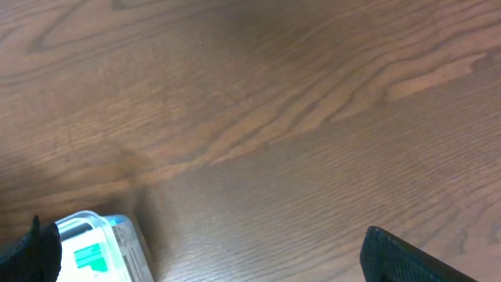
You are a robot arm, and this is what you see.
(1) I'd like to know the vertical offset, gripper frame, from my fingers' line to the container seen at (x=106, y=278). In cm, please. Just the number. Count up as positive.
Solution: -20.1
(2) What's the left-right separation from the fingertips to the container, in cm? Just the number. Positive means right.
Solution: -11.3
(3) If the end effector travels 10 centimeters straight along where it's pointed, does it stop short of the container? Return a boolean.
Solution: True
